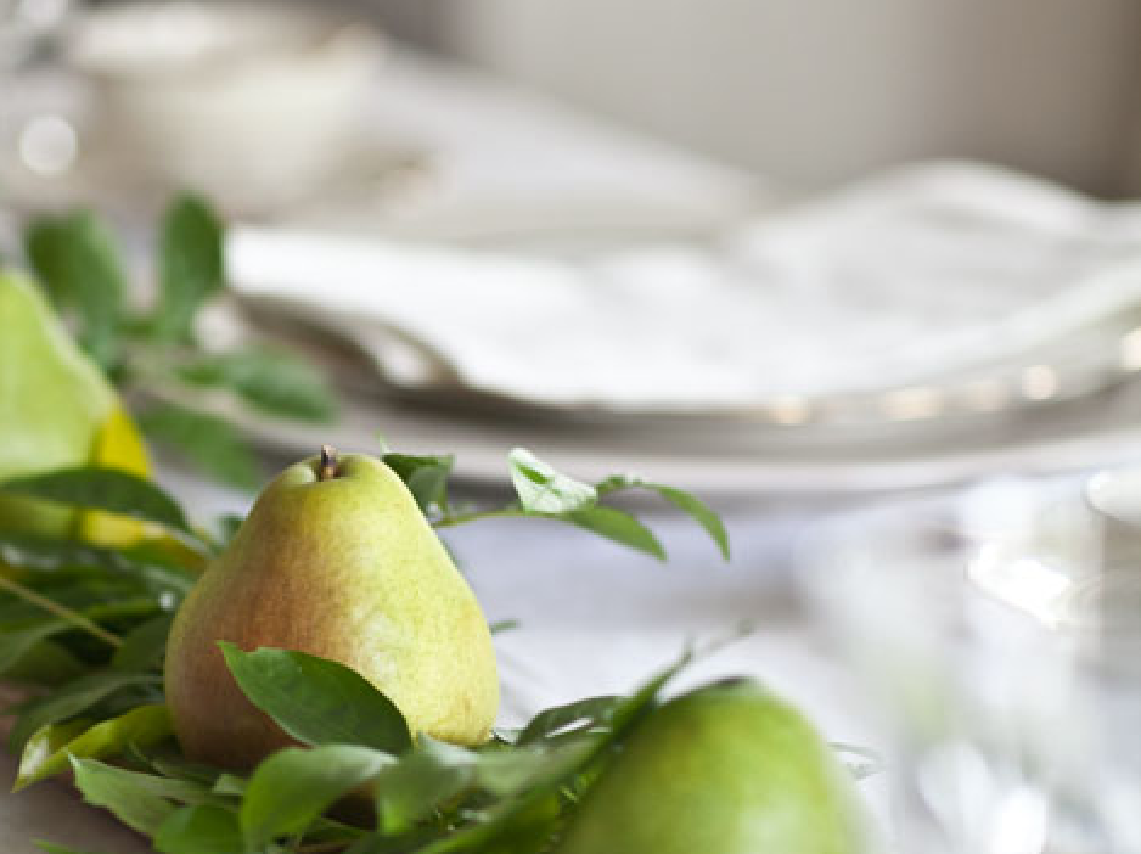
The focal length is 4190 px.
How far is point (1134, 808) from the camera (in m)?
0.598
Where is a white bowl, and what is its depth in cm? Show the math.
Location: (227, 88)
Edges: (76, 69), (363, 100)
Apparent size = √((363 - 76)² + (100 - 69)²) = 289 px
Physical size ≈ 8.3 cm
Depth = focal length × physical size / apparent size = 4190 × 8.3 / 289 = 120.3 cm
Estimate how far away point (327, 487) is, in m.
0.737
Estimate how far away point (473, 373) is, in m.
0.938
